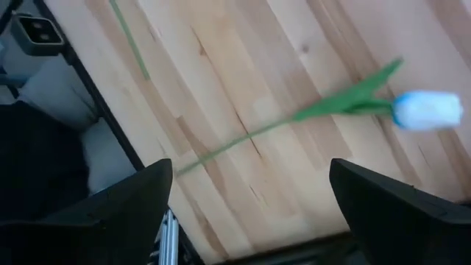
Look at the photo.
The width across the white bud works out to 3.2 centimetres.
The distance between the lens and the white bud is 19.1 centimetres.
